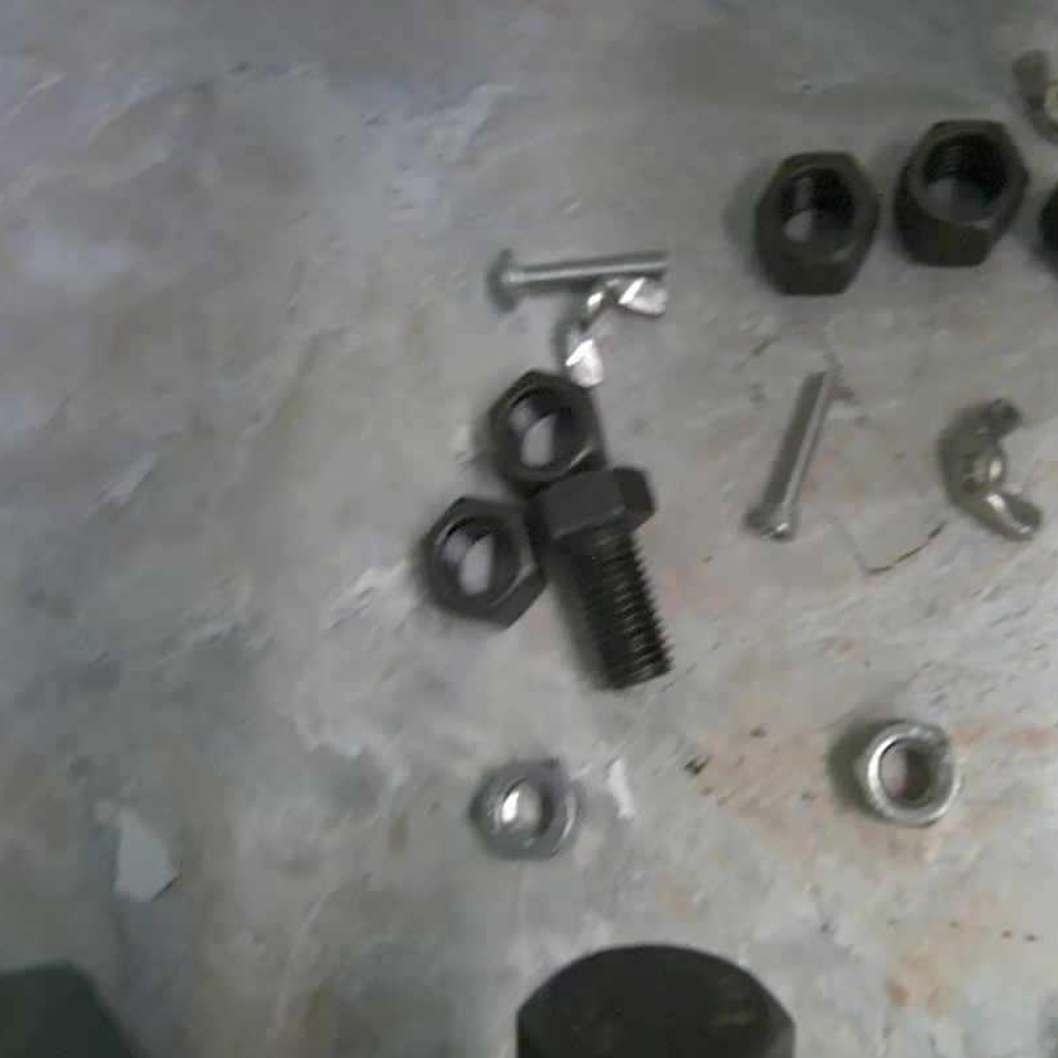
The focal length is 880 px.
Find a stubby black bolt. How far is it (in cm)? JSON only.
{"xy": [590, 511], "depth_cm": 17.7}
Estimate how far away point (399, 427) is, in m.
0.204
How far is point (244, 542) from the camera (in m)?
0.207
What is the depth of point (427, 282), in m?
0.206
